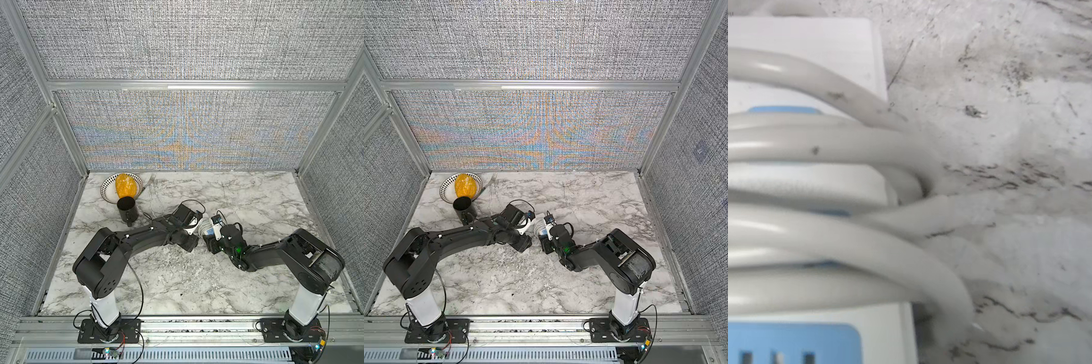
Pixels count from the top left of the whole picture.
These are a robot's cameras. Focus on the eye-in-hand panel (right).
- farther of the point at 934,37 and the point at 838,115: point at 934,37
- camera depth of the point at 812,321 (cm): 6.4
- distance the point at 773,307 to the point at 1065,247 (cm): 11.8
- dist the point at 812,321 to the point at 783,145 (cm): 3.2
